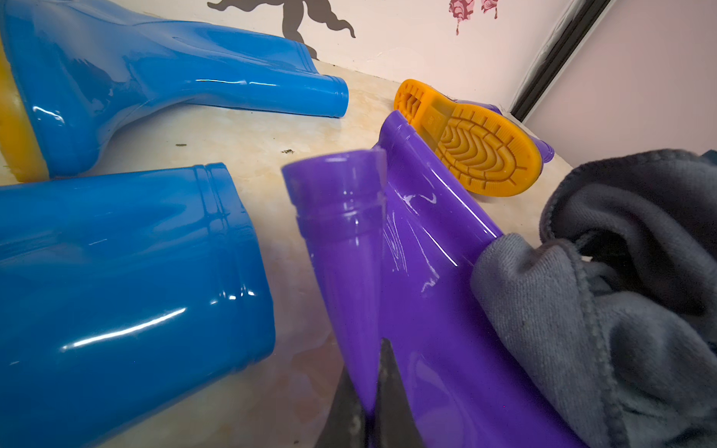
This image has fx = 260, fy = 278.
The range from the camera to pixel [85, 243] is 10.7 centimeters.
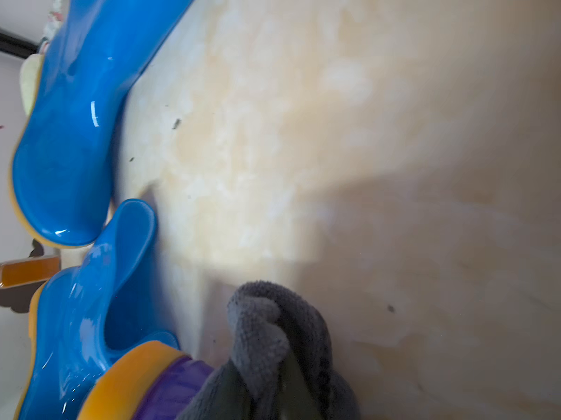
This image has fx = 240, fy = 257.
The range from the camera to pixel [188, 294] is 18.0 centimeters.
